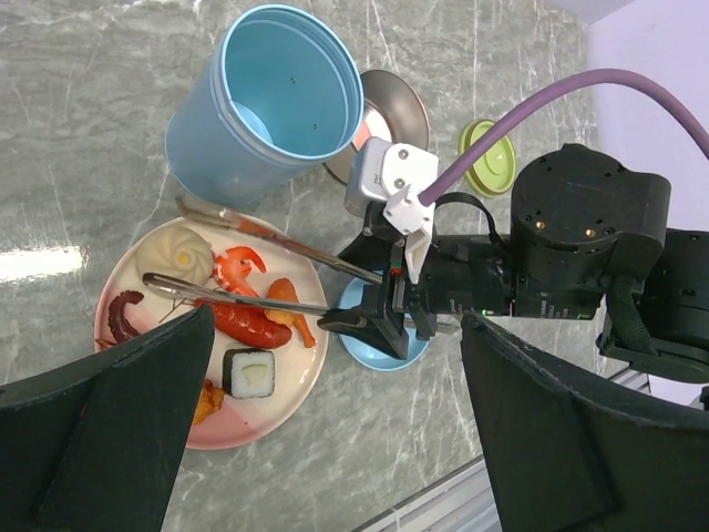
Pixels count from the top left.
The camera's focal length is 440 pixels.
(1) At what distance from the camera does the blue cup at (x=274, y=108) appear (cm)? Leave out the unit.
Solution: 39.9
(2) Planning a pinch grasp: is the food at (x=247, y=368) narrower than the 10 cm finger gap?
Solution: Yes
(3) Between the plate at (x=242, y=421) and the food at (x=247, y=368), how far is it (cm)? Leave out the unit.
Solution: 5.6
